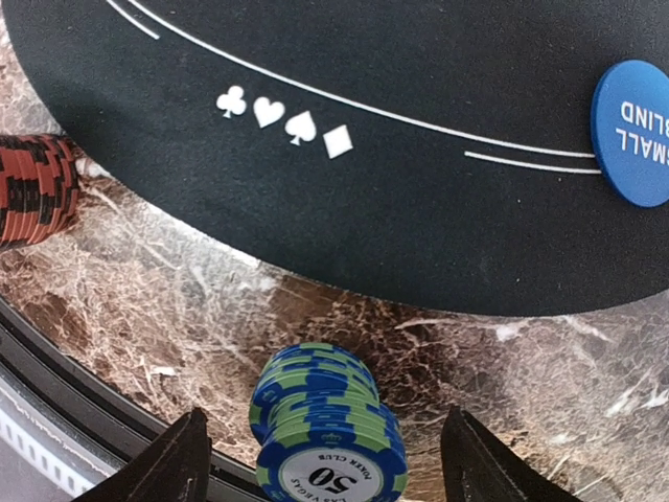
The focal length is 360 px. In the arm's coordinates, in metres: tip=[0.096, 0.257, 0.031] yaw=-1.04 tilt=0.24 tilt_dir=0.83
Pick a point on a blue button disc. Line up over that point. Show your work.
Blue button disc: at (632, 175)
Going straight down, the gripper lands at: (326, 433)
Offset right in the image ≈ 0.098 m
Offset up in the image ≈ 0.076 m
Image right, in the arm's axes = (cos(yaw), sin(yaw)) = (cos(-1.04), sin(-1.04)) = (0.506, -0.862)
Image up, in the arm's axes = (-sin(yaw), cos(yaw)) = (0.862, 0.506)
Move = offset right × image right + offset up × image up = 0.098 × (0.506, -0.862) + 0.076 × (0.862, 0.506) = (0.115, -0.046) m
Goal = tip + move = (0.096, 0.257) + (0.115, -0.046) = (0.211, 0.211) m
Length of the move = √(0.115² + (-0.046)²) = 0.124 m
Lined up already (within 0.02 m)? 0.124 ≥ 0.02, so no
